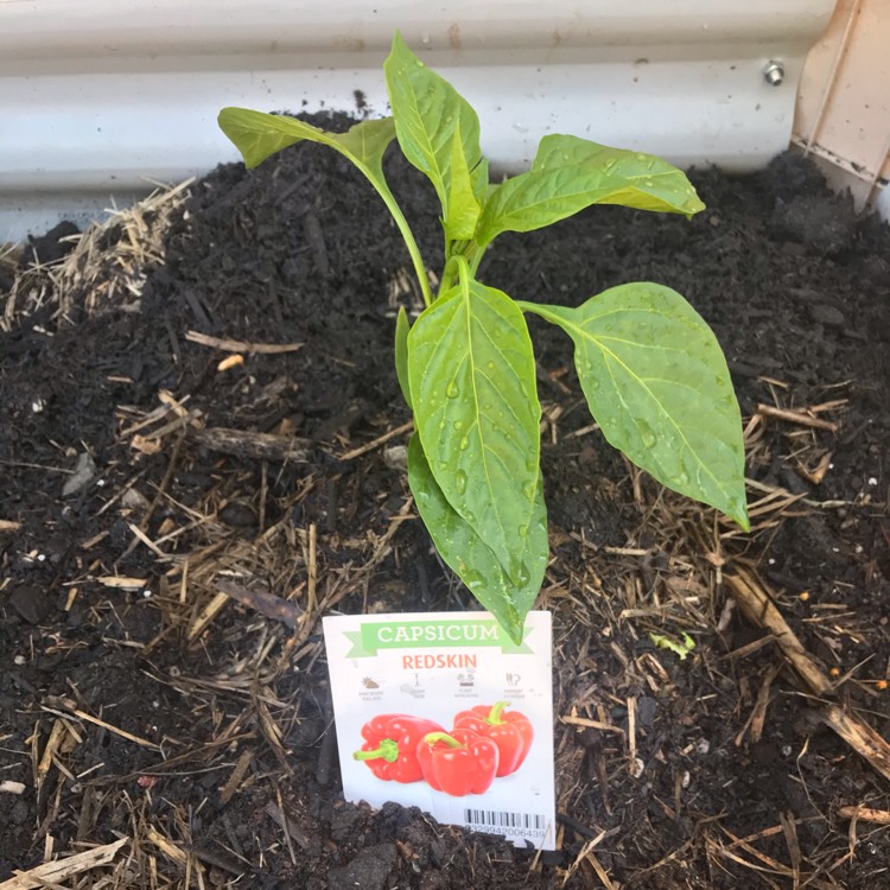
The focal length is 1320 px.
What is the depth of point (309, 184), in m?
0.504
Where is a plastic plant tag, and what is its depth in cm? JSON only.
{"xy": [447, 719], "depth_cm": 40.1}
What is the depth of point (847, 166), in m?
0.516
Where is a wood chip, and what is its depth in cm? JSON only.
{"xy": [252, 444], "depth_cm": 46.3}
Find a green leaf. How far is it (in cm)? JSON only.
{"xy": [480, 411], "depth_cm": 35.2}
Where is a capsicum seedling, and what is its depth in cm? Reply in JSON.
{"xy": [495, 351], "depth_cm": 35.6}
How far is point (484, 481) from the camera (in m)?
0.349
